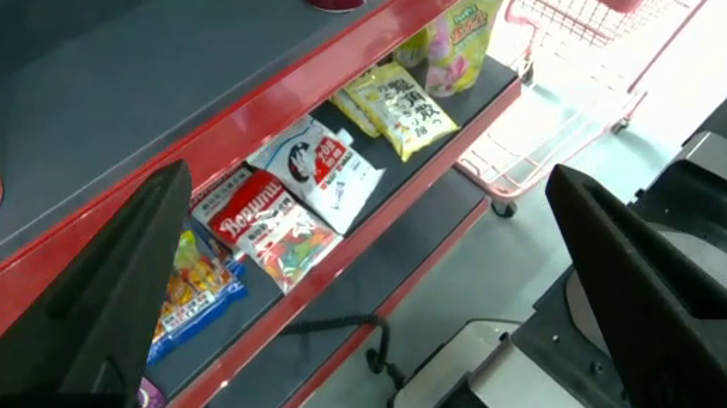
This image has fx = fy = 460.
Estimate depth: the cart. 33 inches
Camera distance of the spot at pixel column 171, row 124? 12 inches
